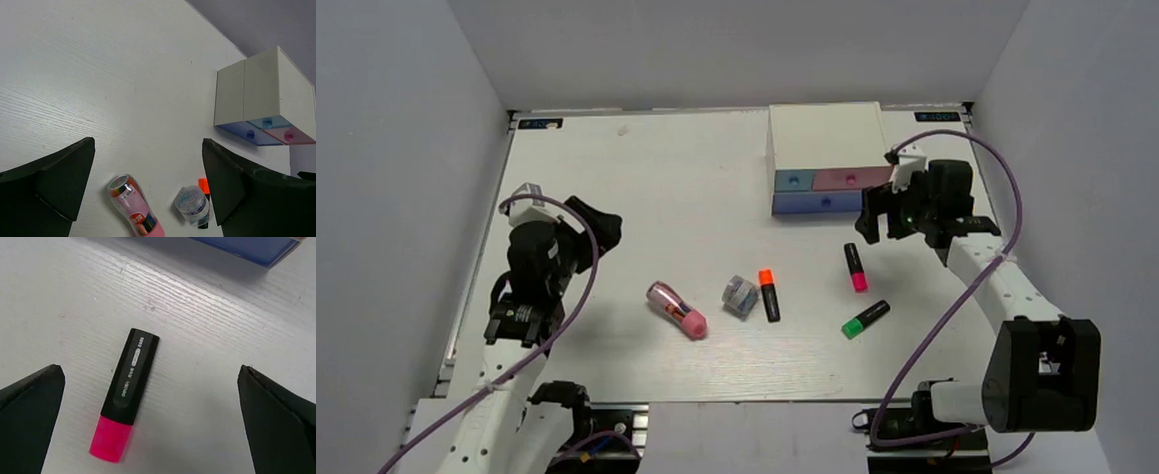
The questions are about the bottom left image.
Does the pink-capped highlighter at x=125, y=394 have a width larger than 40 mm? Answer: no
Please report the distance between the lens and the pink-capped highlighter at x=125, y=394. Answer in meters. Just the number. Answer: 0.251
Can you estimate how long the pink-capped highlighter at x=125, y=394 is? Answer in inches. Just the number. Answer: 4.1
